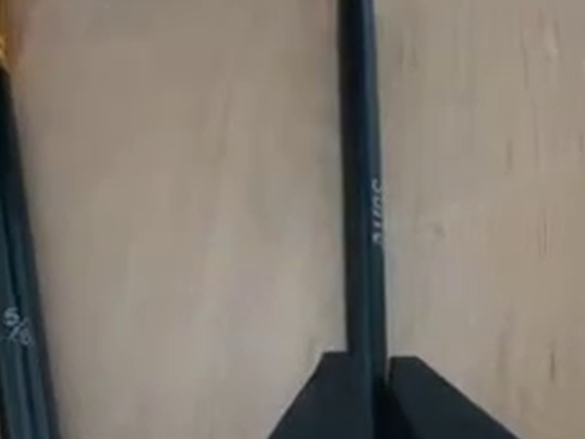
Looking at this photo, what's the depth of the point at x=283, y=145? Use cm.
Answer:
12.2 centimeters from the camera.
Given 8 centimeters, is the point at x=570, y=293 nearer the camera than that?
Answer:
No
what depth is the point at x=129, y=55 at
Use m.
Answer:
The depth is 0.132 meters.
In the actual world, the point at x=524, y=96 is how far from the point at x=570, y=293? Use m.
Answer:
It comes to 0.034 meters.
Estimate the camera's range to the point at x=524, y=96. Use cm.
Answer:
I'd estimate 13.0 centimeters.
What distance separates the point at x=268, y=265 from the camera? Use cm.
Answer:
Roughly 11.2 centimeters from the viewpoint.
